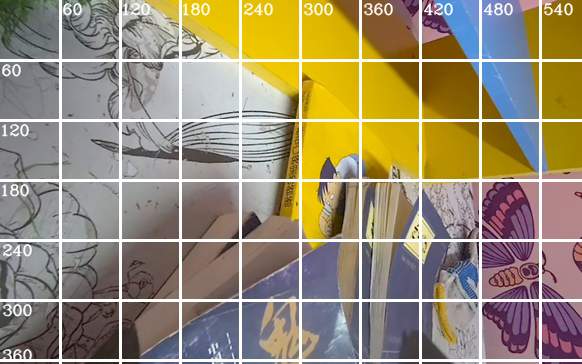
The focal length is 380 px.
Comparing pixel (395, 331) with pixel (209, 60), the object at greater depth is pixel (395, 331).
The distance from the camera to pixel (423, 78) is 55 cm.
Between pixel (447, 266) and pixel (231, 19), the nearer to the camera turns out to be pixel (231, 19).
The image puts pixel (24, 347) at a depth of 15 cm.
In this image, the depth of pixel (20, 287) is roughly 15 cm.
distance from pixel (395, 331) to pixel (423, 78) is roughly 35 cm
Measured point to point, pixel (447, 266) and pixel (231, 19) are 48 cm apart.
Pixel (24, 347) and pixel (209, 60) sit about 17 cm from each other.
